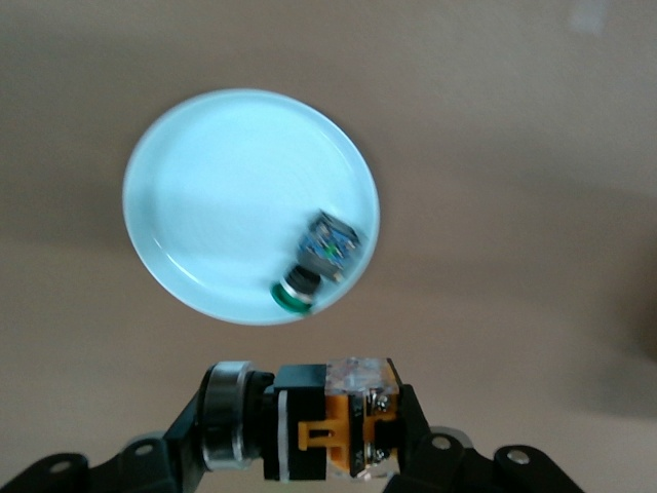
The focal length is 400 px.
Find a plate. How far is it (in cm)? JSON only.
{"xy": [231, 175], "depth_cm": 29.6}
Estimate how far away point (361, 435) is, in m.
0.122
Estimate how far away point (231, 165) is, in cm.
29.2
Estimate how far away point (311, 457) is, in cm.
12.2
